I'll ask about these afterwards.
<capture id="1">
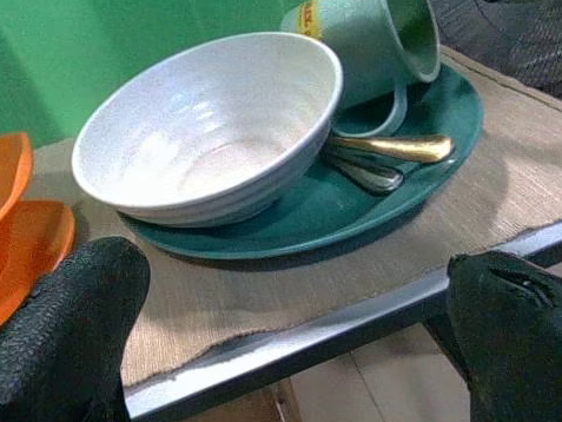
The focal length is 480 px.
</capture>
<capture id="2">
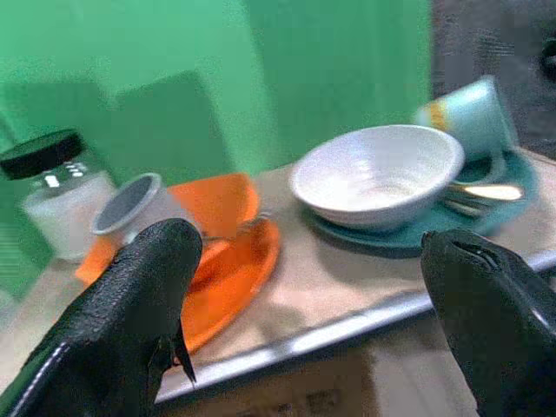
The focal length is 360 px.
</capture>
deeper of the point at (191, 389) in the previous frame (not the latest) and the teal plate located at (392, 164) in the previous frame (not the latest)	The teal plate located at (392, 164) in the previous frame (not the latest).
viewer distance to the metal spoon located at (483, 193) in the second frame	32.2 cm.
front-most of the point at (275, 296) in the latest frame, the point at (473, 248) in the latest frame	The point at (473, 248) in the latest frame.
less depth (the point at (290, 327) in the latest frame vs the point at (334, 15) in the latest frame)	The point at (290, 327) in the latest frame.
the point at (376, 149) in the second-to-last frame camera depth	26.8 cm.
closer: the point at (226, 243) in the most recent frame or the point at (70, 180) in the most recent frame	The point at (226, 243) in the most recent frame.
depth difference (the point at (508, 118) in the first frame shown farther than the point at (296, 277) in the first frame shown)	5.9 cm.
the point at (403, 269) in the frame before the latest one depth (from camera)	22.6 cm.
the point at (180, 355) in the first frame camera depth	22.1 cm.
